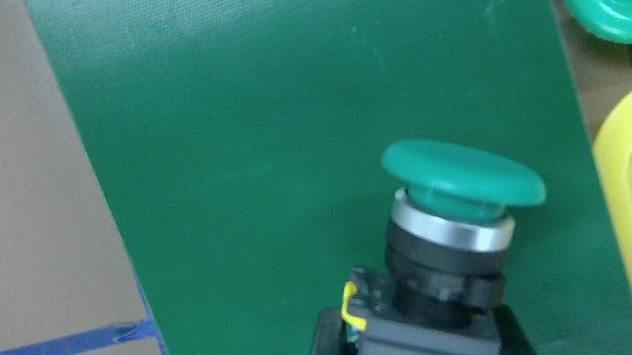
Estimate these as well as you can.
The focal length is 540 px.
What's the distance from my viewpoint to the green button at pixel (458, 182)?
12.9 centimeters
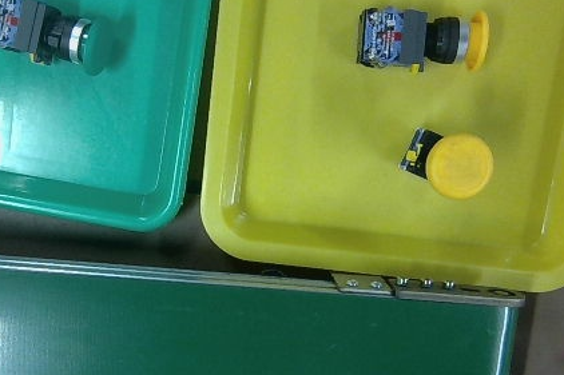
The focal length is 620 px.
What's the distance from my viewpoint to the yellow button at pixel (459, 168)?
35.7 centimeters
